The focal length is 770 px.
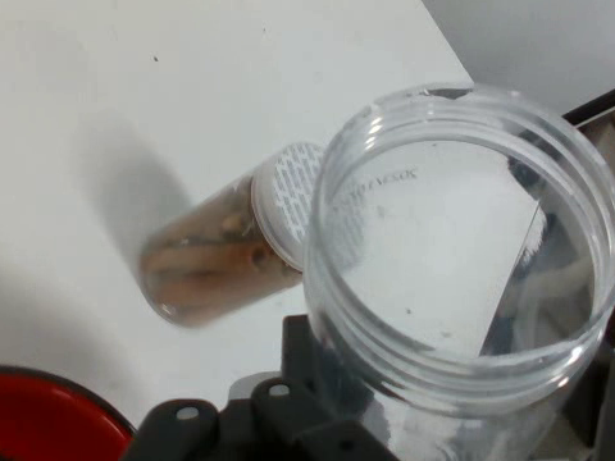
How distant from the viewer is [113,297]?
0.416 m

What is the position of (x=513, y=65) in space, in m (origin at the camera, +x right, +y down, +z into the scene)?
(0.292, -0.234, 1.116)

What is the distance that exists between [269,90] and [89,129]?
0.538 ft

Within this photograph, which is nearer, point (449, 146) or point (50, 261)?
point (449, 146)

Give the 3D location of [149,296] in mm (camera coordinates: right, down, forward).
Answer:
(-87, 37, 427)

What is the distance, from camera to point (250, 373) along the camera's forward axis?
46.1 cm

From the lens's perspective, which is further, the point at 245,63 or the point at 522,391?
the point at 245,63

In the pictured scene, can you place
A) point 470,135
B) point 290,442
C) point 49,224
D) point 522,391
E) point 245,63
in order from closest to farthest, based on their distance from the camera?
point 290,442
point 522,391
point 470,135
point 49,224
point 245,63

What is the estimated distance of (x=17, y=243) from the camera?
389mm

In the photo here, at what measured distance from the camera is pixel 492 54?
1.111 metres

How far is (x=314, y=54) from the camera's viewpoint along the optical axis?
62.3cm

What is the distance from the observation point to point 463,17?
42.35 inches

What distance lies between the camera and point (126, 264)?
42.8cm

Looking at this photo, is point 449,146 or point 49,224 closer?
point 449,146

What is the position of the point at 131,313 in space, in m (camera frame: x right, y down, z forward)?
(-0.096, 0.045, 0.420)

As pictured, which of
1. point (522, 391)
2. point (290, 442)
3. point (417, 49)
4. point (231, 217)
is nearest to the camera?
point (290, 442)

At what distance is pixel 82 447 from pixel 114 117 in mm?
208

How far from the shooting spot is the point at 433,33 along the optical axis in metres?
0.777

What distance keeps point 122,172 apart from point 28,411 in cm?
17.3

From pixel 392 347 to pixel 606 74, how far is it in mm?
1038

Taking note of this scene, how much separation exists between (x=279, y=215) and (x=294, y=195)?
0.015m

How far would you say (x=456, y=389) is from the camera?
15.3 centimetres

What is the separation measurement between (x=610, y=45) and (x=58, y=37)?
0.825 meters
